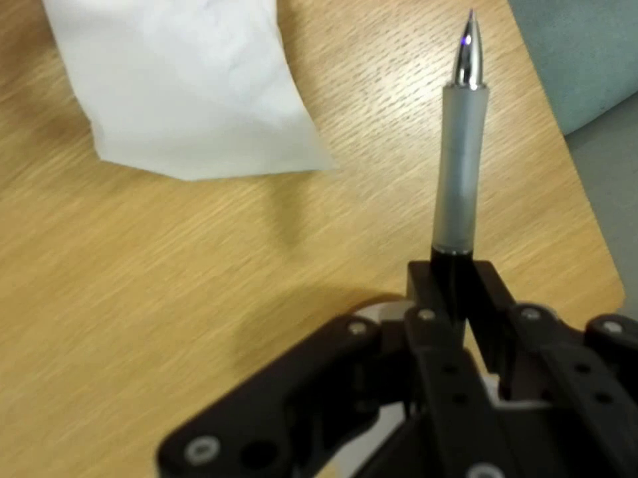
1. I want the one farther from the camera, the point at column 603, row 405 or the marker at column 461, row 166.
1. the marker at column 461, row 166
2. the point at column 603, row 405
1. the marker at column 461, row 166
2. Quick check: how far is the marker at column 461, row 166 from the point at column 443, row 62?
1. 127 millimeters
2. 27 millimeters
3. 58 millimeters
1. 127 millimeters
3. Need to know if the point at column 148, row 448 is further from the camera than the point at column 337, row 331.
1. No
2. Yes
2. Yes
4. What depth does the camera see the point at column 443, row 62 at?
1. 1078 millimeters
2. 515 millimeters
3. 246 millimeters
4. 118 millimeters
3. 246 millimeters
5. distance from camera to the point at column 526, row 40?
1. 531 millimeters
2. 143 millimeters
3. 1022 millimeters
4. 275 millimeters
1. 531 millimeters
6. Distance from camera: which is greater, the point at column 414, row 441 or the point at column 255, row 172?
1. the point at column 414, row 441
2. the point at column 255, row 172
2. the point at column 255, row 172
